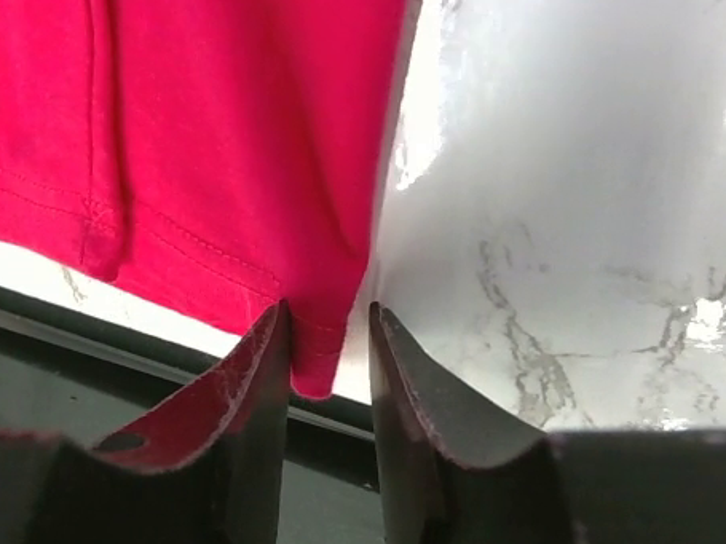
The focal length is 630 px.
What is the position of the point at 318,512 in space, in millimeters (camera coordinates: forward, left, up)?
(191, 14, -72)

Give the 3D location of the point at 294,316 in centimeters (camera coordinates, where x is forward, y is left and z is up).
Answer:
(15.1, 1.7, -1.1)

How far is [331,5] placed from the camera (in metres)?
0.118

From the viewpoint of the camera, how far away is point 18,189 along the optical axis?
17.5cm

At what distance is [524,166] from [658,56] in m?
0.030

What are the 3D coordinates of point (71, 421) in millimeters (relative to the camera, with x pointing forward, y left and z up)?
(229, 108, -55)

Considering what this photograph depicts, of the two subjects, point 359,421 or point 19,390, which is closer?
point 359,421

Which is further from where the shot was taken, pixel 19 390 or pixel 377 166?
pixel 19 390

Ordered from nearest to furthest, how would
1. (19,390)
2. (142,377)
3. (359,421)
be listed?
(359,421), (142,377), (19,390)

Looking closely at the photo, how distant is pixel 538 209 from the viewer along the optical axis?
125 mm

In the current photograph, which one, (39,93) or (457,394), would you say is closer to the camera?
(457,394)

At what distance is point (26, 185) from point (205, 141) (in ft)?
0.221

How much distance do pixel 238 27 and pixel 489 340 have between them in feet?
0.286

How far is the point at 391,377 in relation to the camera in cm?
10.3

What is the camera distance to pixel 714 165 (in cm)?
10.9

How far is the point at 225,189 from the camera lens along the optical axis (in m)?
0.145

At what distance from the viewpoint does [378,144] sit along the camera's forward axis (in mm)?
130

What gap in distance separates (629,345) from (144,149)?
0.120 meters

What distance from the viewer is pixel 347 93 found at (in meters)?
0.125

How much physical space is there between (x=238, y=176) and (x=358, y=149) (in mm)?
29

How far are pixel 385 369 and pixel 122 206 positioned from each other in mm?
90

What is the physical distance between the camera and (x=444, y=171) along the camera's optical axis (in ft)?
0.426

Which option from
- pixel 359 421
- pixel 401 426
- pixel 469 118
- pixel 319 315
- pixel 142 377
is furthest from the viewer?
pixel 142 377
